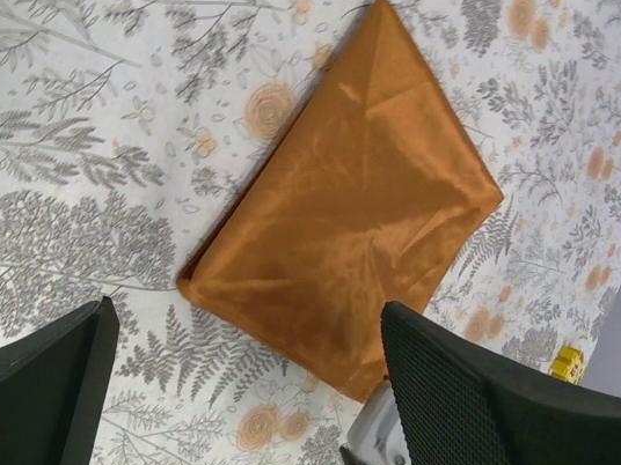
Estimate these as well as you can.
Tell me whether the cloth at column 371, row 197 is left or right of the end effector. The answer is right.
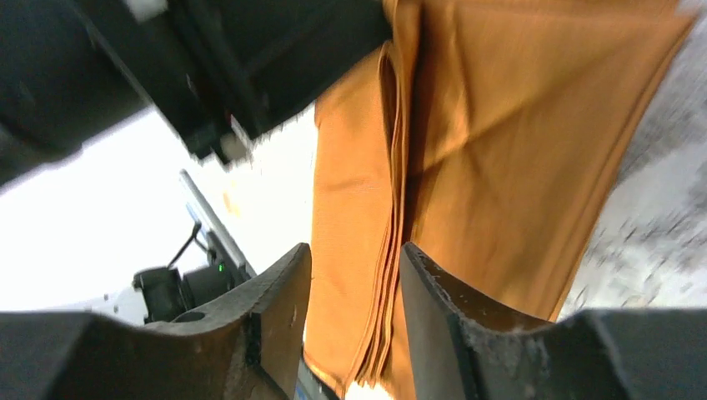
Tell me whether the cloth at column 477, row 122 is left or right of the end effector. The answer is right.
